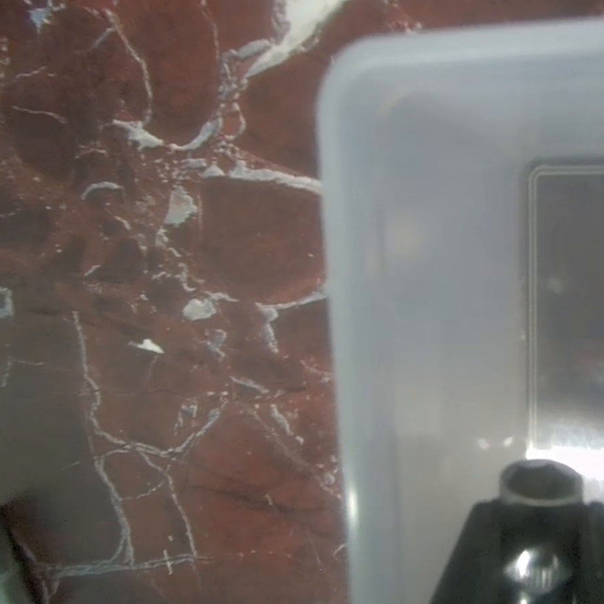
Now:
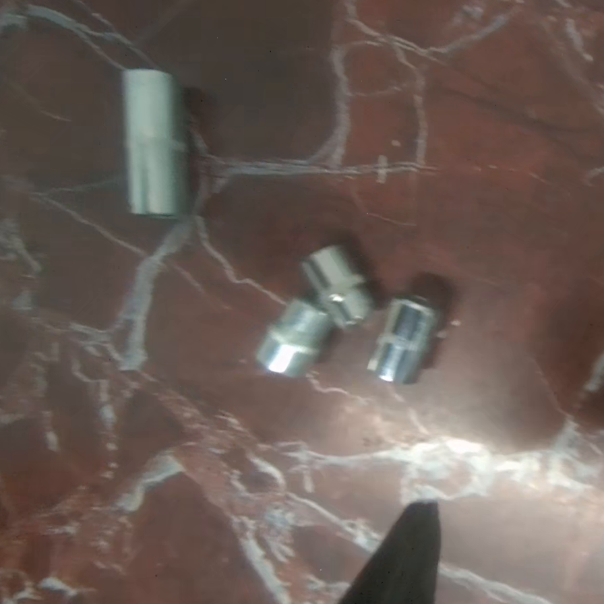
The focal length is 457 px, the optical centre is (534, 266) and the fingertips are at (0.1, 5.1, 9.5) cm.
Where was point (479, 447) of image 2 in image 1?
out of view
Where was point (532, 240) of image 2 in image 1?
out of view
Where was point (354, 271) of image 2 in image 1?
out of view
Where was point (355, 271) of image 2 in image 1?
out of view
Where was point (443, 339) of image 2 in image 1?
out of view
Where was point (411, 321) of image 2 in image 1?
out of view
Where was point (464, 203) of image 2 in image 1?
[241, 586]
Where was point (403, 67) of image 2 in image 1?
[152, 469]
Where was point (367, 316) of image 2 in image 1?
out of view
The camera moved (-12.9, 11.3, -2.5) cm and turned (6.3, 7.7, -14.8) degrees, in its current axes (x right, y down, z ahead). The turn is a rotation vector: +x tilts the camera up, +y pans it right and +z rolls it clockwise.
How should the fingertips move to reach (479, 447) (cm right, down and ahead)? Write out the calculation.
In image 1: out of view, so can't triangulate
Depth by eye ~ 16.3 cm
Right of the camera ~ -2.0 cm
Down from the camera ~ 6.0 cm
From the fingertips = (right, down, depth) - fingertips = (-2.0, 6.0, 16.3) - (0.1, 5.1, 9.5) = (-2.1, 0.9, 6.8) cm
Between the fingers? no
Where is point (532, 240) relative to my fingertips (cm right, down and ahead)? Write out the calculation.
In image 1: out of view, so can't triangulate
Depth by eye ~ 16.1 cm
Right of the camera = (x - centre x) * depth / focal length = (532 - 534) * 16.1 / 457 = -0.1 cm
Down from the camera = (y - centre y) * depth / focal length = (240 - 266) * 16.1 / 457 = -0.9 cm
From the fingertips = (right, down, depth) - fingertips = (-0.1, -0.9, 16.1) - (0.1, 5.1, 9.5) = (-0.2, -6.0, 6.6) cm
Between the fingers? no
